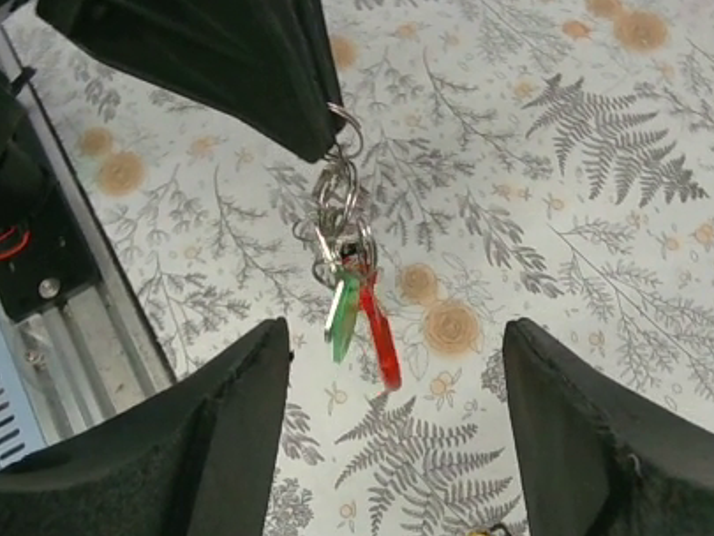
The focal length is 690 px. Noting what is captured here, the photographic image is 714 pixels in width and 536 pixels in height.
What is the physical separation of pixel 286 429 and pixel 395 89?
28.6 centimetres

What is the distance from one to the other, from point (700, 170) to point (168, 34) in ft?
1.492

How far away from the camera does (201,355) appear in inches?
19.53

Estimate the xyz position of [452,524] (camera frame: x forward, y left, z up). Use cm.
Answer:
(43.7, -6.0, -16.2)

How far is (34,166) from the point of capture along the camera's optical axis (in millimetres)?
527

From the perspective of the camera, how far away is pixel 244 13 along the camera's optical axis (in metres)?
0.176

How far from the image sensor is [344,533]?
1.448ft

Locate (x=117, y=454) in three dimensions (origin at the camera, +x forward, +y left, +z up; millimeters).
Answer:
(79, 26, -21)

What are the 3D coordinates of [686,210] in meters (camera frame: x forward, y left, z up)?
(0.502, -0.248, 0.043)

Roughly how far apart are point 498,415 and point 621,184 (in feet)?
0.667

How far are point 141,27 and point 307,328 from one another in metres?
0.327

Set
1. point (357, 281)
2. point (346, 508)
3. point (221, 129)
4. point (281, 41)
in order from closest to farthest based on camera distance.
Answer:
point (281, 41) → point (357, 281) → point (346, 508) → point (221, 129)

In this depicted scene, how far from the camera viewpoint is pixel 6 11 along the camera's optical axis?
0.170m

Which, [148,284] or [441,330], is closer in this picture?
[441,330]

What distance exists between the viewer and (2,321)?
0.519 metres

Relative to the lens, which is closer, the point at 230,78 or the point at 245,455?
the point at 245,455

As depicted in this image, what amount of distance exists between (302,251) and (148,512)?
44.7 centimetres

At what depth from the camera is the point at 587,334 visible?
0.474 meters

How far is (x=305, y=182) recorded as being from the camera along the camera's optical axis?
0.541m

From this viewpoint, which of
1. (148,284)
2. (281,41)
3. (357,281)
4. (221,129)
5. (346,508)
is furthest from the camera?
(221,129)

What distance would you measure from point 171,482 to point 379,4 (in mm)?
587

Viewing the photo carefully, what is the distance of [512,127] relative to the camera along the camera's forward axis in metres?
0.544

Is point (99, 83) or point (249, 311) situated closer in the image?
point (249, 311)
